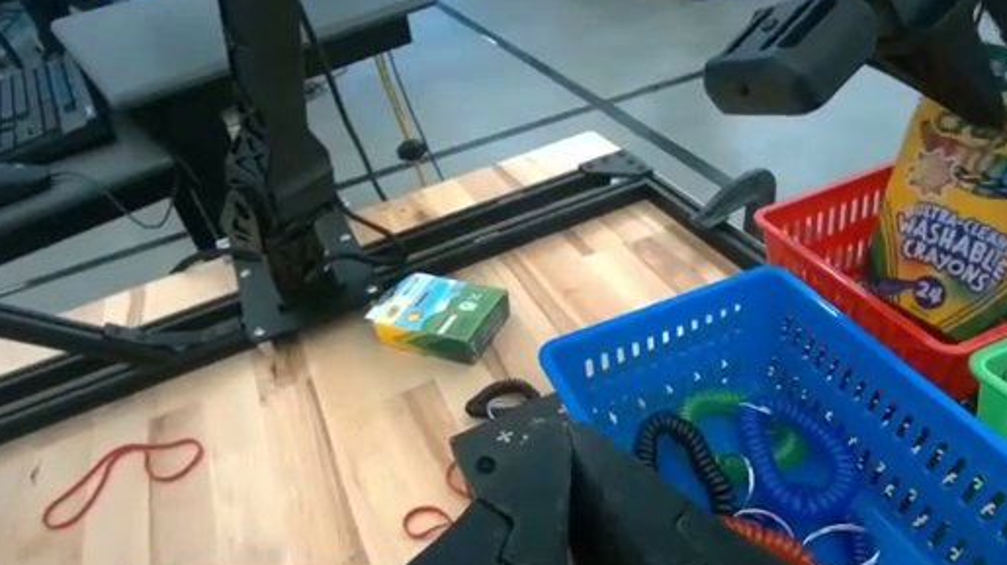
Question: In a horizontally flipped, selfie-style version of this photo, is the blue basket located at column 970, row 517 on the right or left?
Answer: Left.

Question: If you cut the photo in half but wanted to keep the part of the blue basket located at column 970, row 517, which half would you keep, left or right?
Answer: Right.

